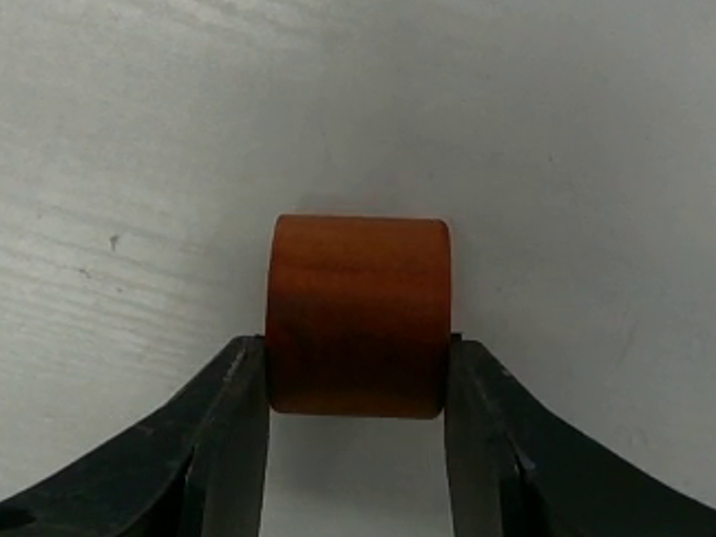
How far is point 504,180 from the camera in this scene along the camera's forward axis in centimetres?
15.9

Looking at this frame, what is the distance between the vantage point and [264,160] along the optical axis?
15.6 cm

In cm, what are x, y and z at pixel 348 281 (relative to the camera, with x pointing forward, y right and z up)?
(14.4, -0.2, -0.2)

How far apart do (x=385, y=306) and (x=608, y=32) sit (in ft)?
0.209

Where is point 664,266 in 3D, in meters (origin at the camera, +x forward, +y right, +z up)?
(0.165, 0.058, 0.000)

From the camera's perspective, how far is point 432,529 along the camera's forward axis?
0.176 m

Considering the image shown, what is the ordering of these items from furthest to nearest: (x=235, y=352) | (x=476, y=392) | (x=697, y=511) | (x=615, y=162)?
(x=615, y=162), (x=235, y=352), (x=476, y=392), (x=697, y=511)

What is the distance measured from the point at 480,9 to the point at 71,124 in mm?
75

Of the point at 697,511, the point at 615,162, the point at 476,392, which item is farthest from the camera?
the point at 615,162

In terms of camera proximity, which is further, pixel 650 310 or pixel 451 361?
pixel 650 310

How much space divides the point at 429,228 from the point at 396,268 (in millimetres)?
12

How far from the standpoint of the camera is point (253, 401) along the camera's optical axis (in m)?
0.127

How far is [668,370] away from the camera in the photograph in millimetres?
170

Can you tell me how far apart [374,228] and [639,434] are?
2.73 inches

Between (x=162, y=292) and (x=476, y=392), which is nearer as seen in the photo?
(x=476, y=392)

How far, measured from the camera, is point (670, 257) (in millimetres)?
165

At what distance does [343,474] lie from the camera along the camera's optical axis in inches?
6.76

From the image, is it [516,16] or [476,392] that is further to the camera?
[516,16]

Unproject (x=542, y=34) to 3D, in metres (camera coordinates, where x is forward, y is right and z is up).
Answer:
(0.153, 0.033, 0.042)

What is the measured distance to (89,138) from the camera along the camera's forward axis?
15.3cm

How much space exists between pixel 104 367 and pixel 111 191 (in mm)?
34

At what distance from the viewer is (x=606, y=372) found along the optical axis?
0.170 m
